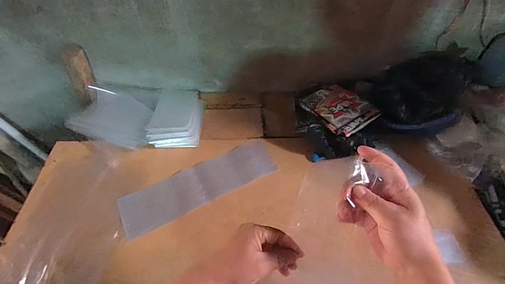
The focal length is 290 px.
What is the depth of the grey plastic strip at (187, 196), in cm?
67.0
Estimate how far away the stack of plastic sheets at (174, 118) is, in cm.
80.5
